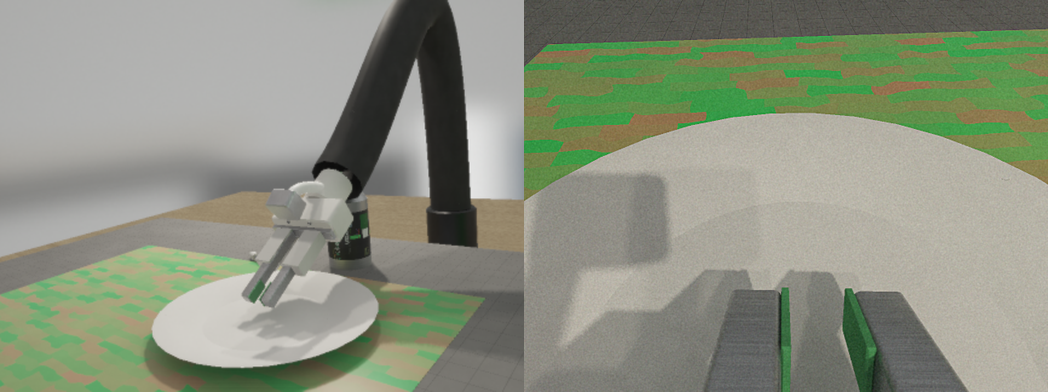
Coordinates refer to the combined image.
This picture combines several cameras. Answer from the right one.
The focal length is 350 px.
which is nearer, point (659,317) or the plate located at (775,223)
Going with point (659,317).
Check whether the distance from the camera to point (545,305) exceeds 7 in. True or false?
False.
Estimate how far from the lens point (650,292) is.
Depth: 0.123 m.
